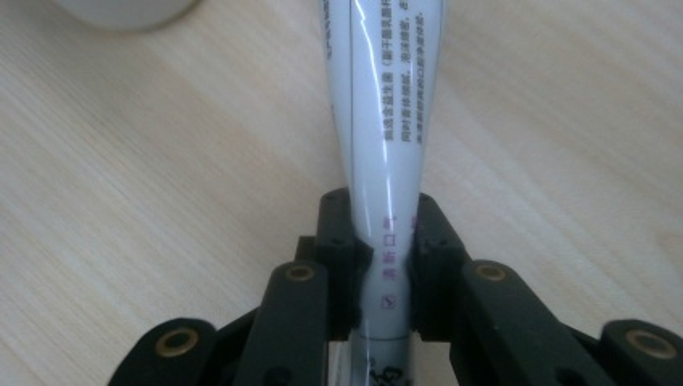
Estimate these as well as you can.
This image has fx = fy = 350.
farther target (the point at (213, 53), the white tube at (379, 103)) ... point at (213, 53)
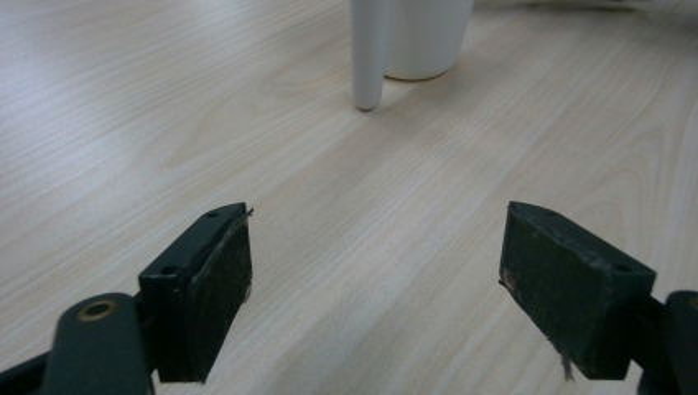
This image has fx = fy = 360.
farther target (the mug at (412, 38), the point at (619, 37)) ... point at (619, 37)
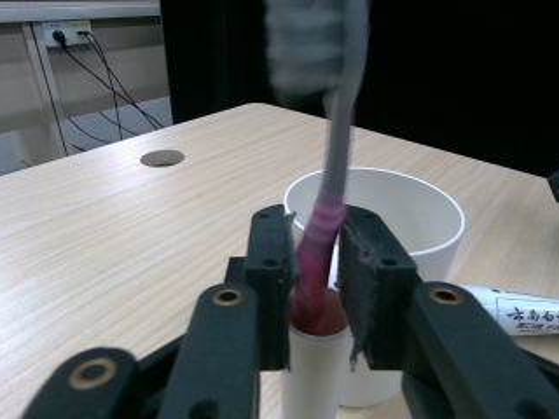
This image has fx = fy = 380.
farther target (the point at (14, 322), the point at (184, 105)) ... point at (184, 105)
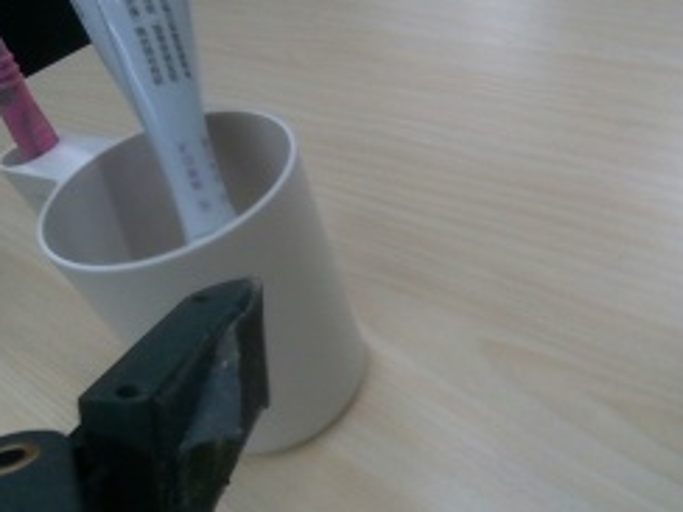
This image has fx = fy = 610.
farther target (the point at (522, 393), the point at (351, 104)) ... point at (351, 104)
